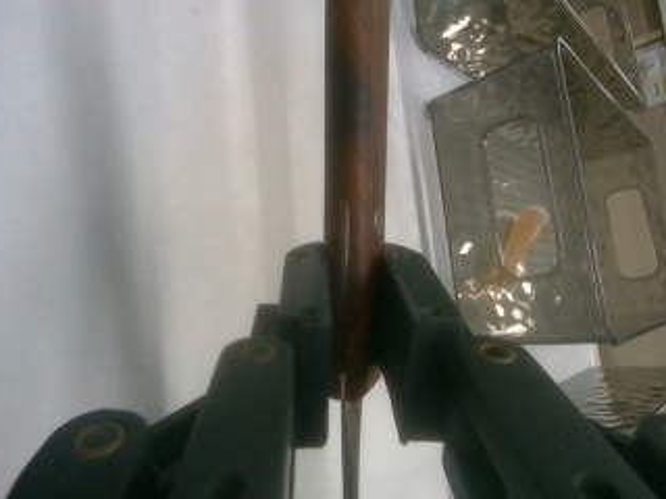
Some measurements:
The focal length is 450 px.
measured distance the spot at (234, 36) to the handle at (356, 125) (inches): 4.6
closest between the spot at (234, 36) and the handle at (356, 125): handle at (356, 125)
range delta the spot at (88, 394) minus the spot at (321, 429) (inches): 1.6
the spot at (242, 23) z-depth (inches): 7.1
the spot at (450, 360) range from camera (inches): 2.9
camera-nearest of the spot at (502, 223) and the spot at (86, 190): spot at (86, 190)
